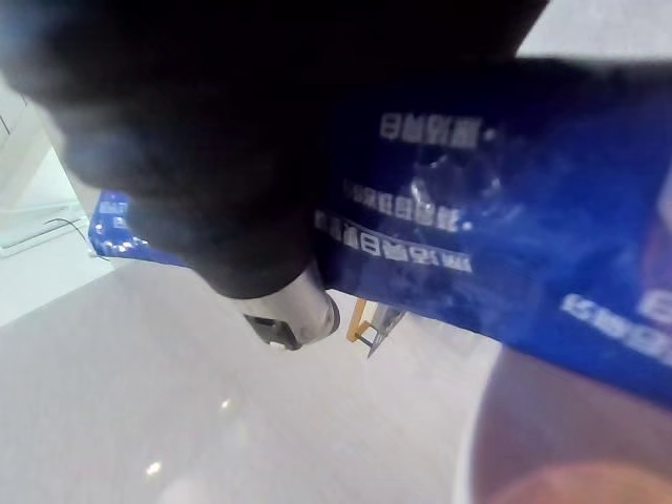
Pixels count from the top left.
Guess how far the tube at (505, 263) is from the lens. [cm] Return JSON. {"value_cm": 6.0}
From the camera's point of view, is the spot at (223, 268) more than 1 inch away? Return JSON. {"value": true}
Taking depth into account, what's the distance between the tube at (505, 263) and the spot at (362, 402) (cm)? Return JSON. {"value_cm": 74.6}
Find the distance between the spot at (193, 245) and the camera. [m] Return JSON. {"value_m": 0.065}
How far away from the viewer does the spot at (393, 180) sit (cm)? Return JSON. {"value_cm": 6.7}
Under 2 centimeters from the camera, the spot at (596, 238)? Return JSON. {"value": false}
